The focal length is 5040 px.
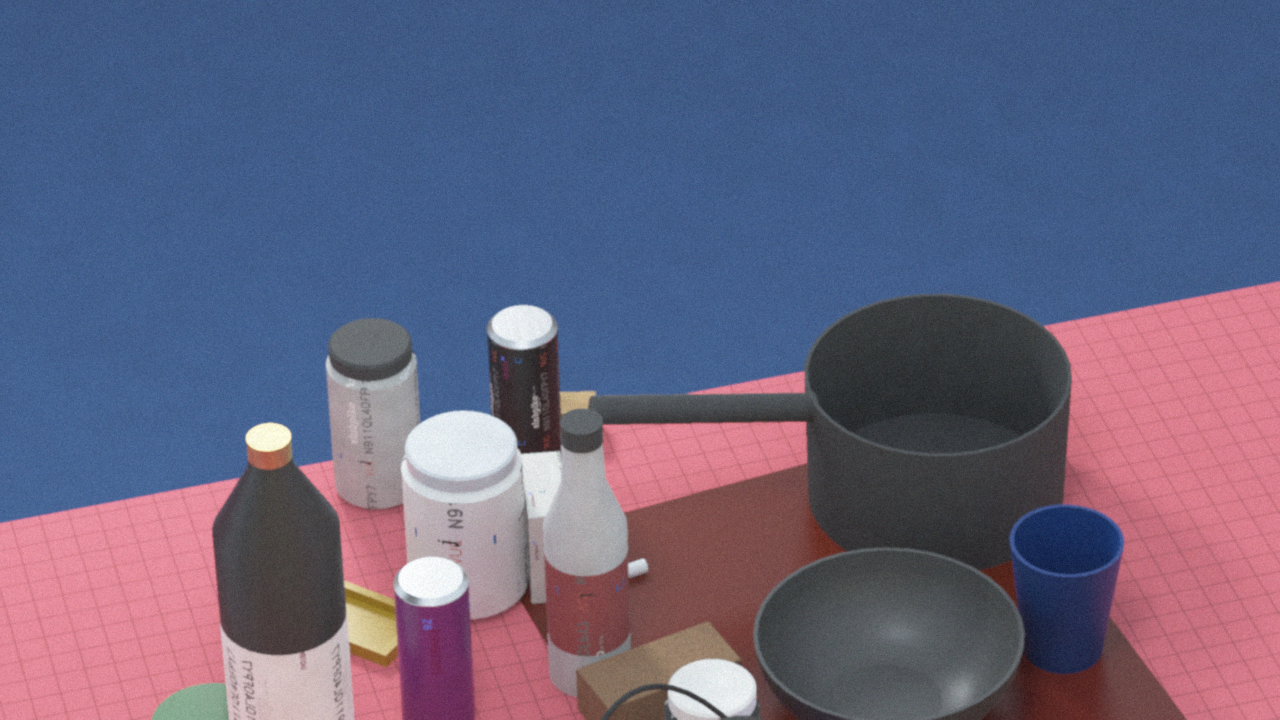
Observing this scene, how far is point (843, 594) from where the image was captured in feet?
12.072

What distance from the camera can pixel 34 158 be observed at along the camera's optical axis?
18.449 ft

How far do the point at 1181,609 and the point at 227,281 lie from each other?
75.88 inches

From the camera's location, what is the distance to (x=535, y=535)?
369.7 centimetres

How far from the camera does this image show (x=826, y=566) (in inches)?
144.41

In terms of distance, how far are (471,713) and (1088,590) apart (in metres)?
0.451

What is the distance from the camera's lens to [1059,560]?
3.676 m

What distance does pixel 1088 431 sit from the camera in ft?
12.764

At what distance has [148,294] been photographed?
17.765 ft

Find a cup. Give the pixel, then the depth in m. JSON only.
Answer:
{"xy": [1065, 584], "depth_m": 3.595}

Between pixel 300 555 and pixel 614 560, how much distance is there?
0.270 meters

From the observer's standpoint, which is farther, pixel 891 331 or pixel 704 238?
pixel 704 238

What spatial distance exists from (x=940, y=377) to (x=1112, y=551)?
0.293 meters

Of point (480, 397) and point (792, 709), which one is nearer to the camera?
point (792, 709)

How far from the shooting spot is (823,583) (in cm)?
367.2

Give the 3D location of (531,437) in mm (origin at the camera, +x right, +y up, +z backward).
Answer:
(-82, -59, -3826)

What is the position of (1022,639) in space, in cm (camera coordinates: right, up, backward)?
(27.3, -19.9, -359.0)

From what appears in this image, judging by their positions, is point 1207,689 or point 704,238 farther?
point 704,238

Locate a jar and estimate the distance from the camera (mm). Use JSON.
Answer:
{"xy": [468, 504], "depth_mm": 3650}
